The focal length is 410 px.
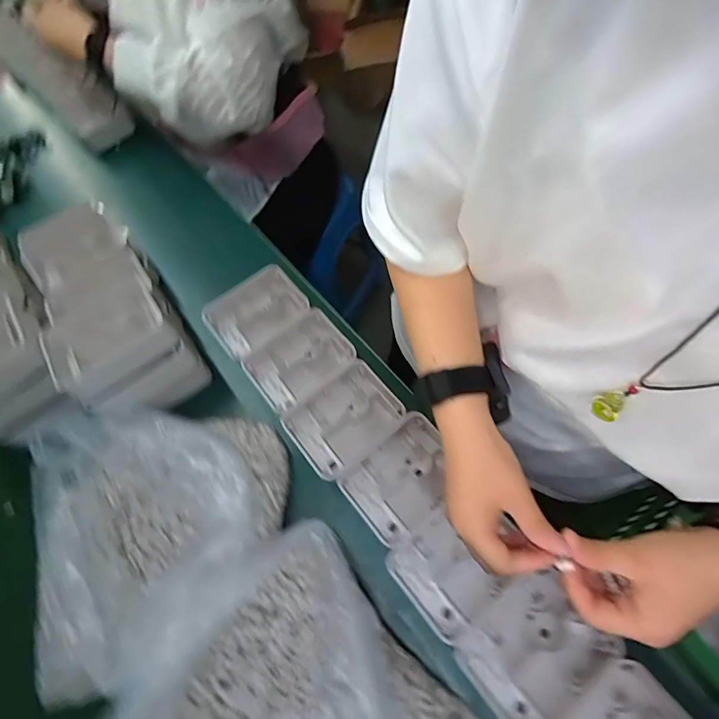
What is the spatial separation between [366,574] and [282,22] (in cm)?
78.8

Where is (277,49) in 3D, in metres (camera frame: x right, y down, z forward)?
(-0.133, -0.502, 0.659)

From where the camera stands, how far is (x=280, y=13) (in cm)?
61.6

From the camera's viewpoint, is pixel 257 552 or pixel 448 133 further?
pixel 257 552

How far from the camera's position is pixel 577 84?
0.162 m

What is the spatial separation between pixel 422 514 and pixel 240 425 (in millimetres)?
235

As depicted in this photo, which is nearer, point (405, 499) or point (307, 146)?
point (405, 499)

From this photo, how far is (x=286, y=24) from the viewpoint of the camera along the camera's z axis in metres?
0.635

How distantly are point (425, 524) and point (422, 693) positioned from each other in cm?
14.1

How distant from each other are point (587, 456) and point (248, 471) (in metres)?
0.337

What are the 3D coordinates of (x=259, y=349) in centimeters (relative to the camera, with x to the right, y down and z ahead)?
(-13.3, -1.3, 54.2)

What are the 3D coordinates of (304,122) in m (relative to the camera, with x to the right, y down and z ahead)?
(-0.112, -0.482, 0.827)

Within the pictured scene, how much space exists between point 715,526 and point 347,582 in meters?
0.294

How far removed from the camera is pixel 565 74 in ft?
0.532

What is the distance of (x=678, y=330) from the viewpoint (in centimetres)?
19.5

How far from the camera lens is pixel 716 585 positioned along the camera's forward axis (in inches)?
10.06

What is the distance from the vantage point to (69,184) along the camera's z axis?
776mm

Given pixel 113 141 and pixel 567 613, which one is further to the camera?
pixel 113 141

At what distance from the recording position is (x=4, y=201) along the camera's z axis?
0.712 metres

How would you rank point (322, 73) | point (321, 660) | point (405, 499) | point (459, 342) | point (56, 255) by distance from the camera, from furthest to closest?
point (322, 73)
point (56, 255)
point (405, 499)
point (321, 660)
point (459, 342)

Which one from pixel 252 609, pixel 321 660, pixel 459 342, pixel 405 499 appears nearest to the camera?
pixel 459 342

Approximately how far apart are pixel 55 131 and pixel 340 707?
1.040 m

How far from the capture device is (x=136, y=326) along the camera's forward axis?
1.475 ft
